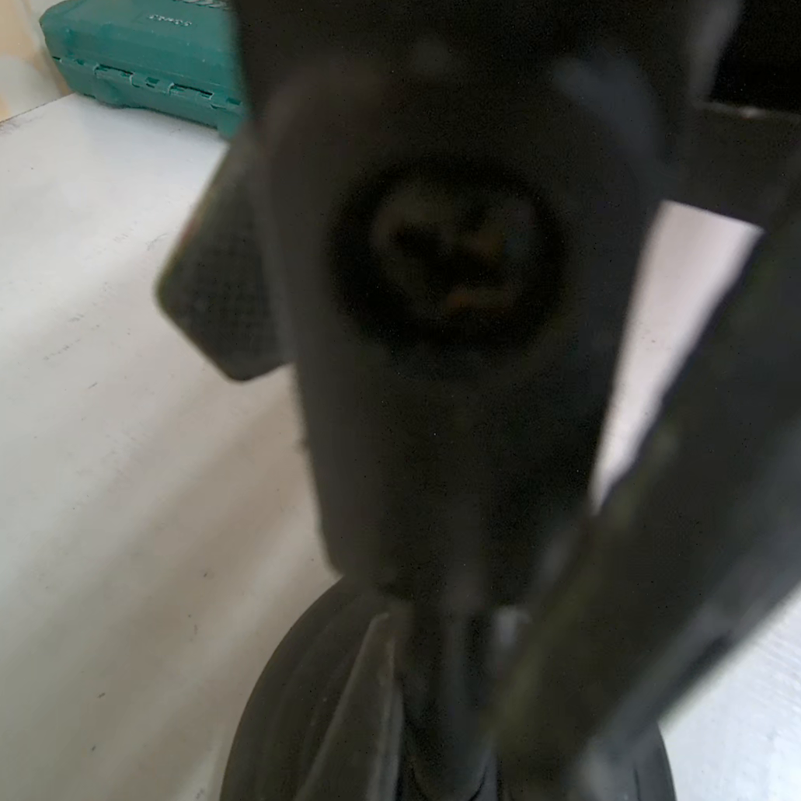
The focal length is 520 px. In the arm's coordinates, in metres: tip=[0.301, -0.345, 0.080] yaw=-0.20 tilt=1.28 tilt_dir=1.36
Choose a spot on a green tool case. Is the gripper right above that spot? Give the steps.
Green tool case: pixel (140, 44)
Where the gripper would land: (449, 742)
Error right in the picture ≈ -0.211 m
Error up in the picture ≈ 0.361 m
Picture right, in the arm's axes = (cos(yaw), sin(yaw)) = (cos(-0.20), sin(-0.20)) = (0.980, -0.199)
Picture up, in the arm's axes = (-sin(yaw), cos(yaw)) = (0.199, 0.980)
Move = error right · picture right + error up · picture up = -0.211 · (0.980, -0.199) + 0.361 · (0.199, 0.980) = (-0.135, 0.396) m
Target = tip + move = (0.301, -0.345) + (-0.135, 0.396) = (0.166, 0.051) m
Length of the move = √((-0.135)² + 0.396²) = 0.418 m
Lined up (within 0.02 m)? 0.418 ≥ 0.02, so no
